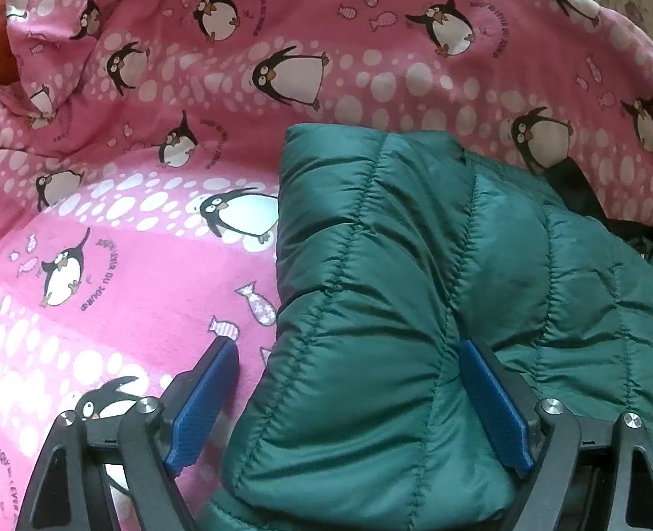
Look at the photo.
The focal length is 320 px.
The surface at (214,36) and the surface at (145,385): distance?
250 mm
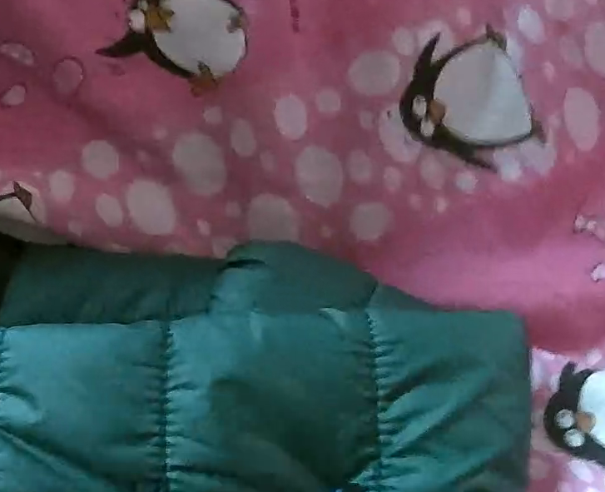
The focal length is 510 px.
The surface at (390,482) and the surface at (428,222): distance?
100 mm
